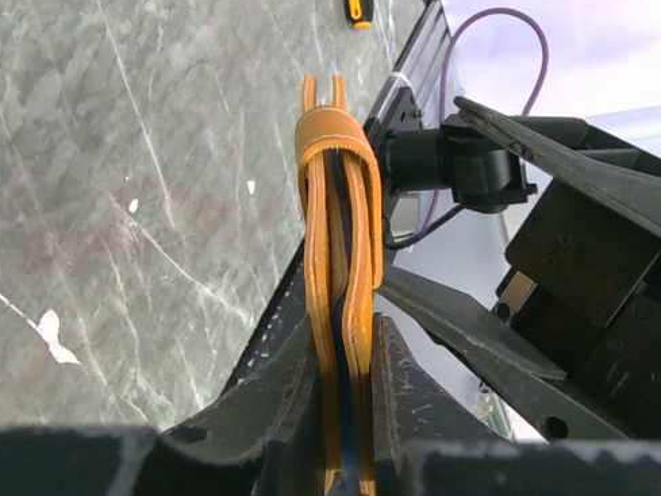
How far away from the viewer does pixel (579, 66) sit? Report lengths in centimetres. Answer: 76.0
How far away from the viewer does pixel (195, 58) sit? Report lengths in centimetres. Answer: 38.1
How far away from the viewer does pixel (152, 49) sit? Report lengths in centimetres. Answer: 35.1
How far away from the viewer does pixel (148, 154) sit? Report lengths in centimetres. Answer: 34.7
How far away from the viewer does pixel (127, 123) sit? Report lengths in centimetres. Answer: 33.5
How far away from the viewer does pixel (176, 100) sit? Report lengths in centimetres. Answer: 36.7
